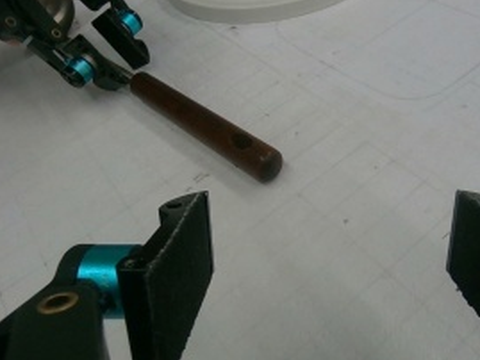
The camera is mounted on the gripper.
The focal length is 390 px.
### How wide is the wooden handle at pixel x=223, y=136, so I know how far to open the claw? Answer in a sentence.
The wooden handle at pixel x=223, y=136 is roughly 0.016 meters across.

